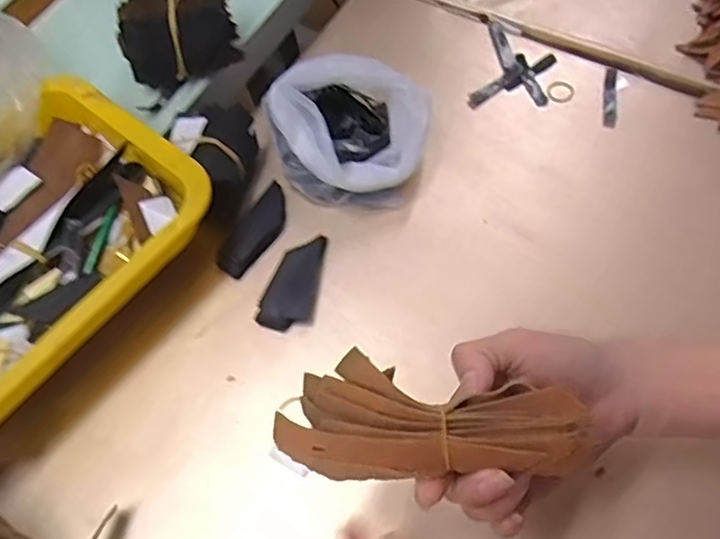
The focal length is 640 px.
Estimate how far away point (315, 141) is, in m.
0.462
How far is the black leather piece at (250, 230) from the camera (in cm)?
49.1
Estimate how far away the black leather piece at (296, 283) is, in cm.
47.7
